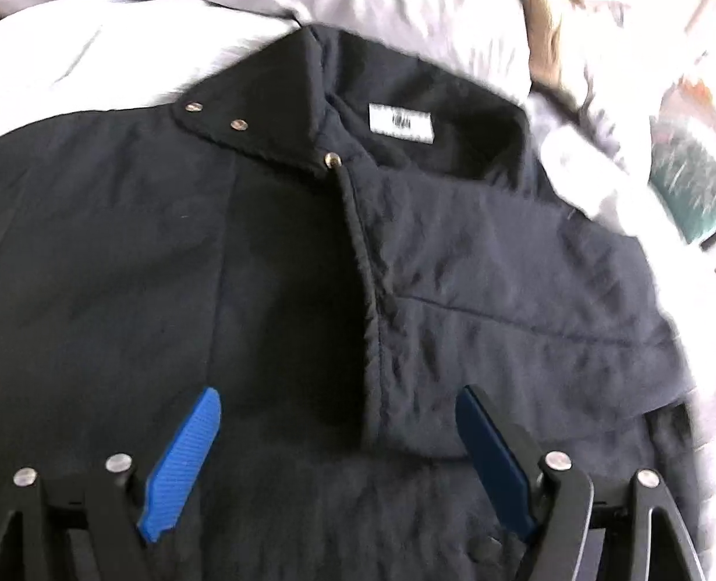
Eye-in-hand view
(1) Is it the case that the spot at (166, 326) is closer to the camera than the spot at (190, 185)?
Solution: Yes.
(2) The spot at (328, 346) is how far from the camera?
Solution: ~17.6 centimetres.
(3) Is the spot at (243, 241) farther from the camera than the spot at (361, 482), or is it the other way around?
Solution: The spot at (243, 241).
